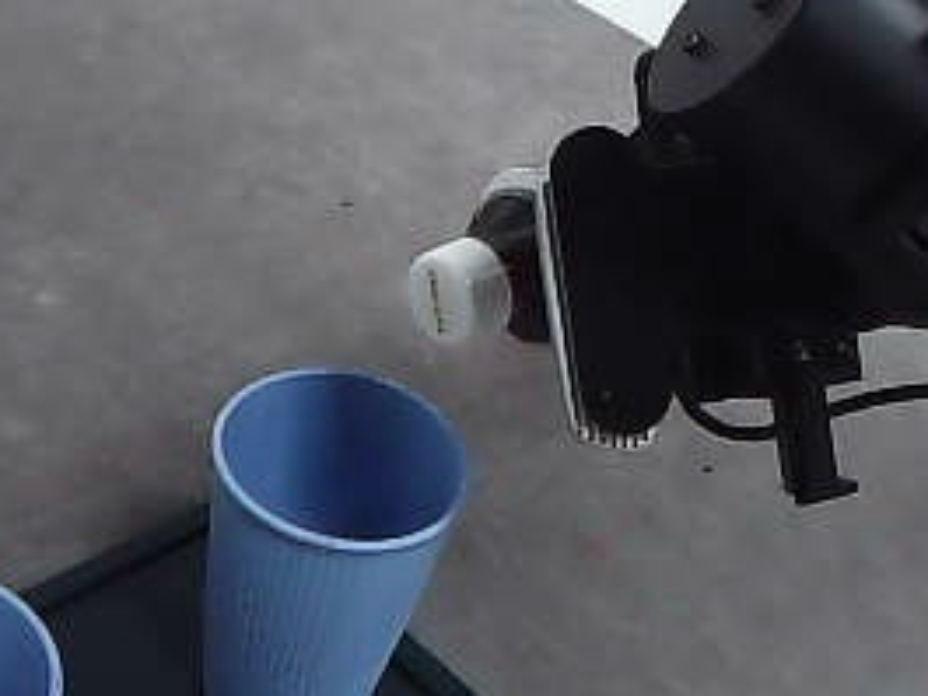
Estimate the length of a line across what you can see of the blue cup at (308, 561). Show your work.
Physical size: about 7.1 cm
Opposite edges: (206, 555), (430, 570)
Size in the image = sqrt((430 - 206)^2 + (570 - 555)^2) = 225 px
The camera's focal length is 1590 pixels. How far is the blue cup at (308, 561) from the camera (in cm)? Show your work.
Depth = focal length * physical size / size in the image = 1590 * 7.1 / 225 = 50.2 cm
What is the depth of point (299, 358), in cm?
73.6
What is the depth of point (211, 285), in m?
0.770
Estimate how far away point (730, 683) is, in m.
0.631
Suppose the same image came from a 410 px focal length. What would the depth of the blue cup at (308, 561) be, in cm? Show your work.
Depth = focal length * physical size / size in the image = 410 * 7.1 / 225 = 12.9 cm
